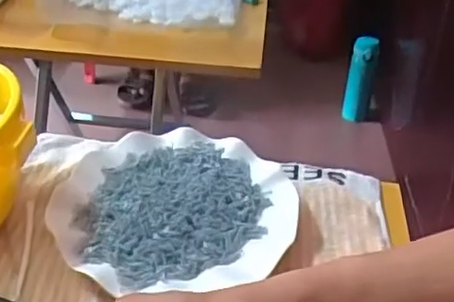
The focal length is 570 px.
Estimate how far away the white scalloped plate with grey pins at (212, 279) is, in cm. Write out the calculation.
Opposite edges: (45, 220), (300, 202)
Actual size ≈ 20.5 cm
Size in pixels = sqrt((300 - 45)^2 + (220 - 202)^2) = 256 px
Depth = focal length * actual size / size in pixels = 570 * 20.5 / 256 = 45.6 cm
